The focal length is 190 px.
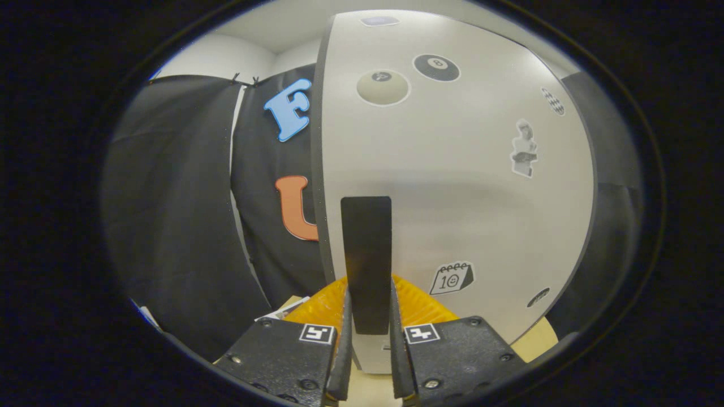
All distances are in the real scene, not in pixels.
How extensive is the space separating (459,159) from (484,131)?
42 millimetres

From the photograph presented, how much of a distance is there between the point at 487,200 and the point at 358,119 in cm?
13.6

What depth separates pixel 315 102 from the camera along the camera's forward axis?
139 millimetres

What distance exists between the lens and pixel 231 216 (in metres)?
0.742

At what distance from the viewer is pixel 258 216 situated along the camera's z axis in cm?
78.2

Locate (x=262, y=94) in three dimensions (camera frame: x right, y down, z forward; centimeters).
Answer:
(-59.8, -75.5, 71.6)

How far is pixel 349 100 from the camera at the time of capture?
0.135m

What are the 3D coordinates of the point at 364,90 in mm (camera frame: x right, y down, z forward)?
(-3, -122, 131)

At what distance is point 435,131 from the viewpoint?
0.132m

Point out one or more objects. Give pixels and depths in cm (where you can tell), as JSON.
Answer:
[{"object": "calendar sticker", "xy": [450, 278], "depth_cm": 15.5}, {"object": "pale grey cabinet door", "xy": [453, 186], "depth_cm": 13.8}, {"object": "dark billiard ball", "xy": [436, 67]}]

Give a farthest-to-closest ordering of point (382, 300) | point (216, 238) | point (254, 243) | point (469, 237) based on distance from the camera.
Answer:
point (254, 243) > point (216, 238) > point (469, 237) > point (382, 300)

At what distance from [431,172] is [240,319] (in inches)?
46.30

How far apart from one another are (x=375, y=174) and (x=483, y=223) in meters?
0.106

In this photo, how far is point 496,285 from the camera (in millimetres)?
152

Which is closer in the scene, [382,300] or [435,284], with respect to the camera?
[382,300]

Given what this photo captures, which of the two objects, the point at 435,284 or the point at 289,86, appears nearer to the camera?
the point at 435,284

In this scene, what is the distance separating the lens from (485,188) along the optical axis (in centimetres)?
13.5

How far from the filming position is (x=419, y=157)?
0.138 m
